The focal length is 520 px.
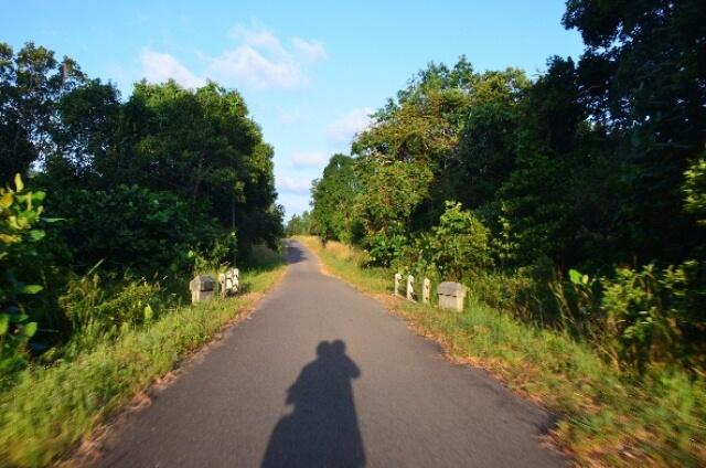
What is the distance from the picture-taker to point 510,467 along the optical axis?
12.6ft

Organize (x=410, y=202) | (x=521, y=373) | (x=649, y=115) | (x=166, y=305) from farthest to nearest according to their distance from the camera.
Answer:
1. (x=410, y=202)
2. (x=166, y=305)
3. (x=649, y=115)
4. (x=521, y=373)

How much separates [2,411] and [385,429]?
3.19m

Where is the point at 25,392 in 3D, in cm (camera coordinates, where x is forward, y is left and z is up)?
(476, 299, -145)

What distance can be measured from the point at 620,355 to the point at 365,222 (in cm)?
2156

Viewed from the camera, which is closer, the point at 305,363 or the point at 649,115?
the point at 305,363

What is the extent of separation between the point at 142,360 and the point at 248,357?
1.46 metres

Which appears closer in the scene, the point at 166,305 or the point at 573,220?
the point at 166,305

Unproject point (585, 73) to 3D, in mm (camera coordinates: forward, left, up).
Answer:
(19859, -8865, 6128)

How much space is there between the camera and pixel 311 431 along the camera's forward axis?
4.43 meters

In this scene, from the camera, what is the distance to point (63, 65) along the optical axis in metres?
27.6

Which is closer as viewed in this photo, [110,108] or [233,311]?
[233,311]

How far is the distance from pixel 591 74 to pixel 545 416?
18.4 metres

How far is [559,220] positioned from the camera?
15.9m

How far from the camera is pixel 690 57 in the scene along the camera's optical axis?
29.2 feet

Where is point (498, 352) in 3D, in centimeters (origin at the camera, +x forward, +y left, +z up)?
(756, -211, -172)

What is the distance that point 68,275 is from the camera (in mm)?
8578

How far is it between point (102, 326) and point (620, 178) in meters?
8.63

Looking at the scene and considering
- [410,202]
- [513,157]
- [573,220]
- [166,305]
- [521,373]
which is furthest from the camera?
[410,202]

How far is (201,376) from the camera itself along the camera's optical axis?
6293 millimetres

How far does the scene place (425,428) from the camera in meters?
4.58

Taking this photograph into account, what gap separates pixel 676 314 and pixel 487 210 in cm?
1311

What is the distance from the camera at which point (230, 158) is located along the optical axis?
2541cm
